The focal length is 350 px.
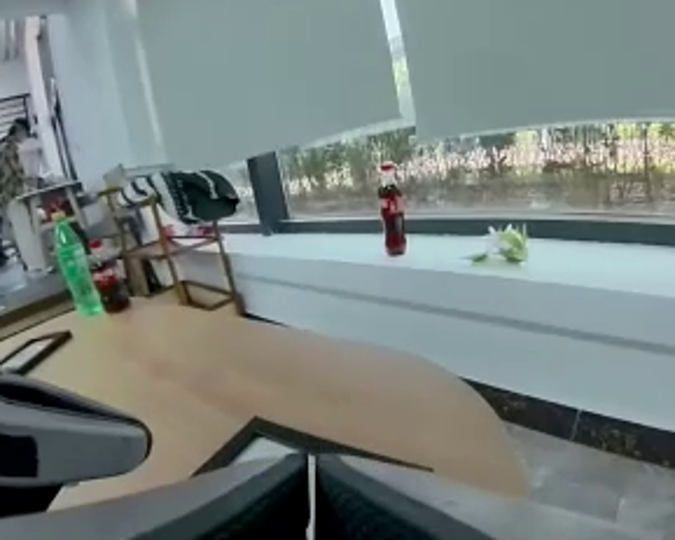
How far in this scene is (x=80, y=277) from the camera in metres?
0.73

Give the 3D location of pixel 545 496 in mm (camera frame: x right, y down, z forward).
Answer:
(452, 478, 618)

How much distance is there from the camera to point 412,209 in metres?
1.31

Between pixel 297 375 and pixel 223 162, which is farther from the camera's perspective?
pixel 223 162

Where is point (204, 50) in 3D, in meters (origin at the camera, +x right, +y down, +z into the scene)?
(-0.669, -1.143, 1.563)

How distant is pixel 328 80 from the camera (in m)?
1.16

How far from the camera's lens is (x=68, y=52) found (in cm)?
264.9

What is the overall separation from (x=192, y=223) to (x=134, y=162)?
1.28 meters

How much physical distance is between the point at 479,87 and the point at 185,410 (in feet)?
3.23

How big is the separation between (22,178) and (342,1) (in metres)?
3.85

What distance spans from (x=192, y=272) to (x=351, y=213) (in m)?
1.07

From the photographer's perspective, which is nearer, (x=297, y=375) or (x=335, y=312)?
(x=297, y=375)

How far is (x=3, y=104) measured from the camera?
5.33 m

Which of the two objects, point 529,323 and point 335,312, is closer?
point 529,323

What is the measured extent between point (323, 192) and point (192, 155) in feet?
3.17

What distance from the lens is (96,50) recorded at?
2100mm

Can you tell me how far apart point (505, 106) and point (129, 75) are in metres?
2.47

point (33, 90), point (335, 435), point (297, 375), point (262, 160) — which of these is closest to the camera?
point (335, 435)

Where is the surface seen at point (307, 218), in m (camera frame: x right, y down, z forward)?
(-0.145, -0.249, 1.672)

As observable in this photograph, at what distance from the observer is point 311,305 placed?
1.28 metres

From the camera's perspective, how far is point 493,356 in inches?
32.70

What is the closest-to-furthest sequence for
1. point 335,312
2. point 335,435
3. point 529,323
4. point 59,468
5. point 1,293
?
point 59,468, point 335,435, point 529,323, point 335,312, point 1,293

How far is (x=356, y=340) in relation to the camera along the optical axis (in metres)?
1.17
